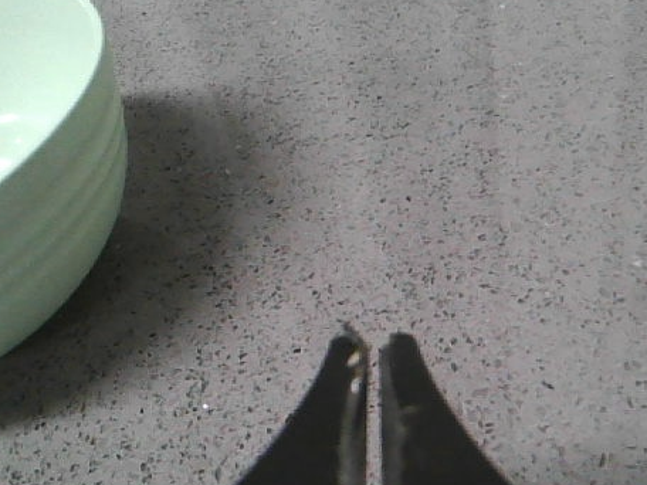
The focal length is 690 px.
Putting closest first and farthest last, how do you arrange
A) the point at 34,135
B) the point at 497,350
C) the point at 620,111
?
the point at 497,350 → the point at 620,111 → the point at 34,135

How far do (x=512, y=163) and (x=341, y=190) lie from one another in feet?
0.257

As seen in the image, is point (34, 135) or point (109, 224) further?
point (34, 135)

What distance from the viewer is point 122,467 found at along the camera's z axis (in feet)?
0.802

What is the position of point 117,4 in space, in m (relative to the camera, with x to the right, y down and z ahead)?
(-0.146, -0.169, 0.496)

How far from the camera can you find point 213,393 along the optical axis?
0.257 metres

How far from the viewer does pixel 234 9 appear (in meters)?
0.459

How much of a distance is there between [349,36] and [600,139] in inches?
6.63

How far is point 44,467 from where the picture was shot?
251 mm

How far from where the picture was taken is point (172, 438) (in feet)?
0.813

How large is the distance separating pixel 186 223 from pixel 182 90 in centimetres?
11.3

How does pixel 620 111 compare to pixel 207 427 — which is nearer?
pixel 207 427

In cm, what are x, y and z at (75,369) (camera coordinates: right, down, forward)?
(-9.4, 4.8, 27.8)

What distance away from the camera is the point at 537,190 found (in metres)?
0.290

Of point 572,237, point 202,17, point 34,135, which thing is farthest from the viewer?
point 202,17

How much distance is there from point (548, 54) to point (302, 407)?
0.313 meters

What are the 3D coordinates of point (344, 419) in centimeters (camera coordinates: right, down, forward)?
(0.3, 2.2, 8.8)

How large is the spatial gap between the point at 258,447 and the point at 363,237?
96mm

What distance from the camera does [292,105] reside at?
0.370 m

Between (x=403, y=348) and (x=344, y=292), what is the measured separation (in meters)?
0.168

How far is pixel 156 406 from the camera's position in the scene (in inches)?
10.16

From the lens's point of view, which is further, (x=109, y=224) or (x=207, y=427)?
(x=109, y=224)

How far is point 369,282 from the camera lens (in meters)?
0.276
